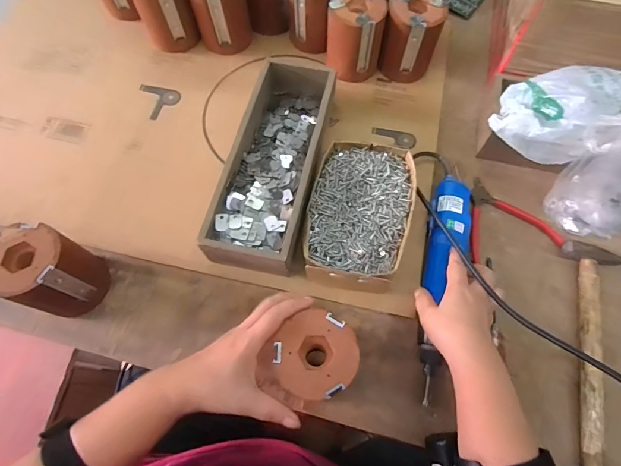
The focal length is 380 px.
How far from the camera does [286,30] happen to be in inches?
24.17

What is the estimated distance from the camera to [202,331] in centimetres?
44.5

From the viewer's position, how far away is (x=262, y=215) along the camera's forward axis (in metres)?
0.444

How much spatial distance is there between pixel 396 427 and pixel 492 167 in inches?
14.72

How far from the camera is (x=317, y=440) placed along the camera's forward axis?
58.3 centimetres

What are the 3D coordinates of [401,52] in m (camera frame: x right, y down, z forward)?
(0.130, -0.257, 0.536)

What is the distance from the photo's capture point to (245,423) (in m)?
0.567

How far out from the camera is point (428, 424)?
40.7cm

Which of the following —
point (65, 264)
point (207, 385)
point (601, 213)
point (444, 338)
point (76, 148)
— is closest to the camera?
point (207, 385)

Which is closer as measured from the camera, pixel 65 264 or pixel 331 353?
pixel 331 353

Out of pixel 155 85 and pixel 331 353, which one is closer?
pixel 331 353

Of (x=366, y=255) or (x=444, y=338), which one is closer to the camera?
(x=444, y=338)

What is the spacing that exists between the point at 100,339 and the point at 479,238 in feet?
1.556

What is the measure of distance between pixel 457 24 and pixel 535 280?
1.462ft

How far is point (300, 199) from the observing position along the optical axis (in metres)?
0.433

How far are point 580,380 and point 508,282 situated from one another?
12.6 centimetres

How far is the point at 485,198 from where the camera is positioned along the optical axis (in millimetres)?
506

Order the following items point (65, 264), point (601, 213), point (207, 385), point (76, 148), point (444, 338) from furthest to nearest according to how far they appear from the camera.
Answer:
point (76, 148)
point (601, 213)
point (65, 264)
point (444, 338)
point (207, 385)

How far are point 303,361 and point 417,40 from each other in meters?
0.442

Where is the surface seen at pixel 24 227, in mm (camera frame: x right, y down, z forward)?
(-288, -5, 394)

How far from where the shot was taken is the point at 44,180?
0.503 meters

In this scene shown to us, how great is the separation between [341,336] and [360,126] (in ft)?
1.049

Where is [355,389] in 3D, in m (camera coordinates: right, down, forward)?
(0.052, 0.178, 0.432)
